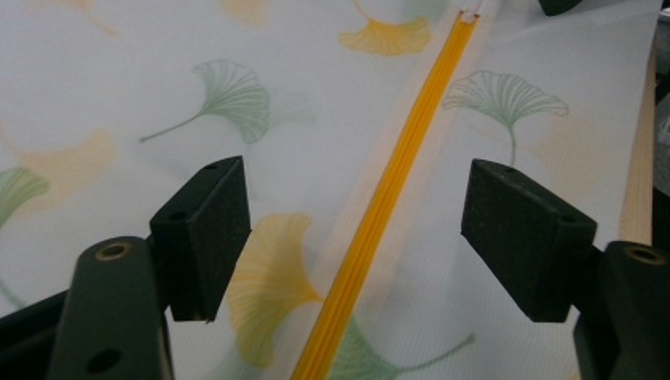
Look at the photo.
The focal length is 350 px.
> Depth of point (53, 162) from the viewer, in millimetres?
149
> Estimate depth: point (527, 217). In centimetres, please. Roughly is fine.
8
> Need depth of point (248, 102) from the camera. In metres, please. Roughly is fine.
0.17
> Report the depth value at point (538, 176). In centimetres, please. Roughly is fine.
15
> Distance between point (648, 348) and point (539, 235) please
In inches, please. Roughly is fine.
1
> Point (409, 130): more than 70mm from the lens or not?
Yes
